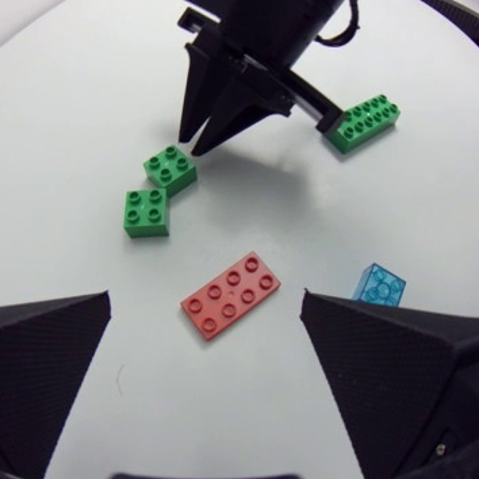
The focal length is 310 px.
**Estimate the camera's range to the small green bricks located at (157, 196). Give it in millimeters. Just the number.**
224

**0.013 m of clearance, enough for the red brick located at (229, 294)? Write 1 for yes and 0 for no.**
0

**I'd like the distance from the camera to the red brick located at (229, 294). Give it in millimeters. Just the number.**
200

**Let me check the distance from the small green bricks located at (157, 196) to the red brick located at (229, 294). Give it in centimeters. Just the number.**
8.7

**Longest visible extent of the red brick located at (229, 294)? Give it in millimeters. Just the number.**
62

